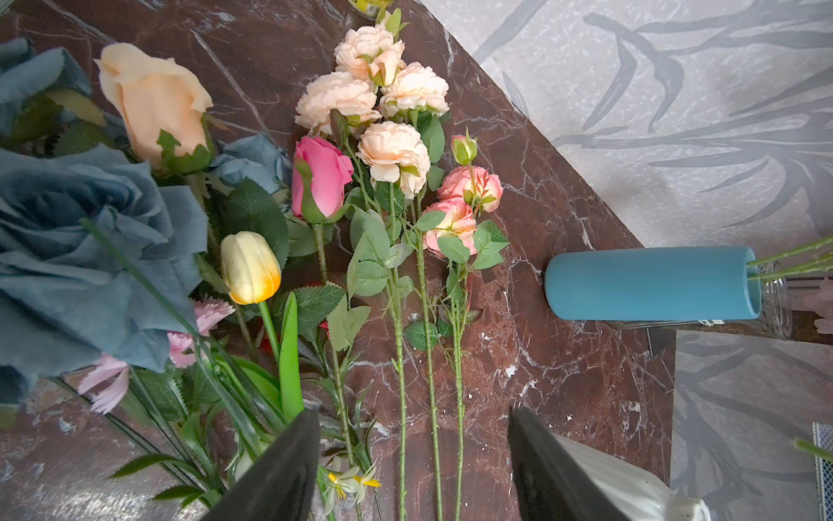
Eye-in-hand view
Which direction, right or left, gets the pink rose at pixel (470, 183) over to the yellow tulip at pixel (250, 263)? Left
Does the blue vase at pixel (646, 283) lie within 300 millimeters of the gripper's fingertips in a direct line? No
to bring the blue vase at pixel (646, 283) to the yellow tulip at pixel (250, 263), closer to camera or farther from camera? Closer
In this photo, which way must the yellow tulip at pixel (250, 263) travel vertically to reach the pink rose at pixel (470, 183): up or down? Up
